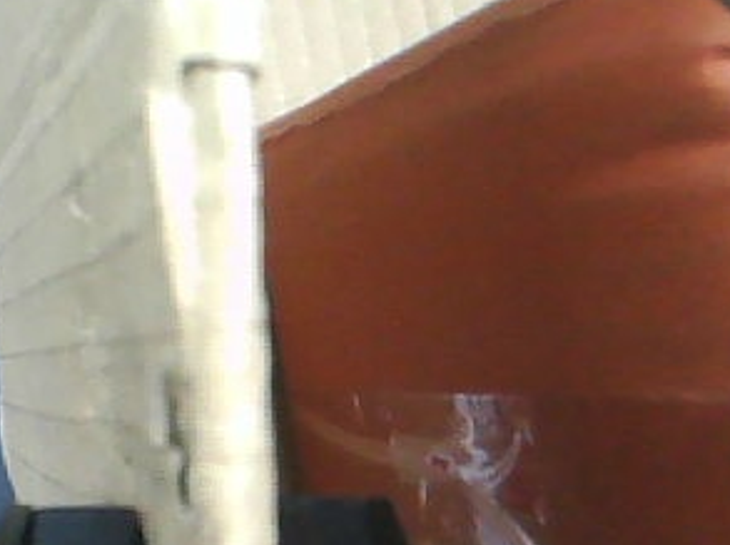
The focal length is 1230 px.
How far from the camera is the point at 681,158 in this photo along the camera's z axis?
127 millimetres

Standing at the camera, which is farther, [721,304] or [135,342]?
[721,304]

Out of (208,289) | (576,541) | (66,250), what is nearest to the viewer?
(208,289)

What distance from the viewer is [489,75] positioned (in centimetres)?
15.1

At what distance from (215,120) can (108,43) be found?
1.3cm

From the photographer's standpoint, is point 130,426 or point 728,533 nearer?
point 130,426

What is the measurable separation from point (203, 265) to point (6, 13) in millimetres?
59

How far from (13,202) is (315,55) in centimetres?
13.2

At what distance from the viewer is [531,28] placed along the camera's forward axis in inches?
5.55

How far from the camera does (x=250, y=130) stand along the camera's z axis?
8.5 cm

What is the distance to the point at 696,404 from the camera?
0.441ft

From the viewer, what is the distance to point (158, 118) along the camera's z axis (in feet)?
0.272

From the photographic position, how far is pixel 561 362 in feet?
0.502

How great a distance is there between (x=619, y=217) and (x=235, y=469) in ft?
0.215

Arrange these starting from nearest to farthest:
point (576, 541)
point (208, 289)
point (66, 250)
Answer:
point (208, 289)
point (66, 250)
point (576, 541)

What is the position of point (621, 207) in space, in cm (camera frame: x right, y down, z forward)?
(2.7, -0.7, 13.6)

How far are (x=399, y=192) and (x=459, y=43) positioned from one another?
0.093ft

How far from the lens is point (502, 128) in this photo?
15.1 cm

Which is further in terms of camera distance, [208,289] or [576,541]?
[576,541]

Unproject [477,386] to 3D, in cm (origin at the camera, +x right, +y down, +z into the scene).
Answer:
(1.5, 1.6, 17.3)

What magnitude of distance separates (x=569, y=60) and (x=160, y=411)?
0.068m

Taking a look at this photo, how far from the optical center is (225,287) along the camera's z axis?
0.277 feet

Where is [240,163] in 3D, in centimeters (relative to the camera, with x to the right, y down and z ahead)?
(-0.9, -0.8, 8.4)
